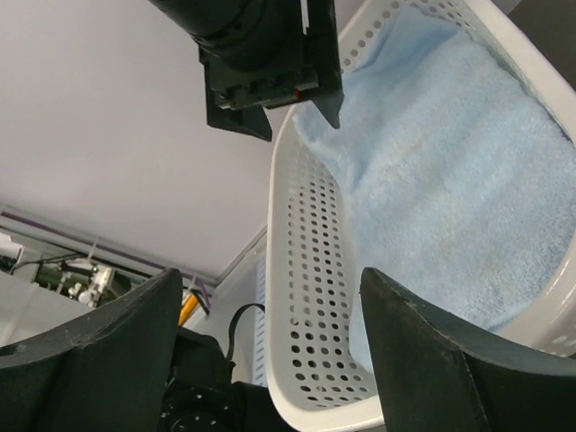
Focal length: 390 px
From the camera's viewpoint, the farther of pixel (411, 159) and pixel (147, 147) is pixel (147, 147).
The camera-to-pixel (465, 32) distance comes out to 32.8 centimeters.
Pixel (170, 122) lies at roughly 48.9 centimeters from the camera.
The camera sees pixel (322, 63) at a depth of 28.7 centimeters.
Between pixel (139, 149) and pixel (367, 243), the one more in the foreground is pixel (367, 243).
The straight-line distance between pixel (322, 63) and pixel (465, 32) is 13.5 centimeters.
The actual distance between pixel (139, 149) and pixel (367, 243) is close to 33.7 centimeters.
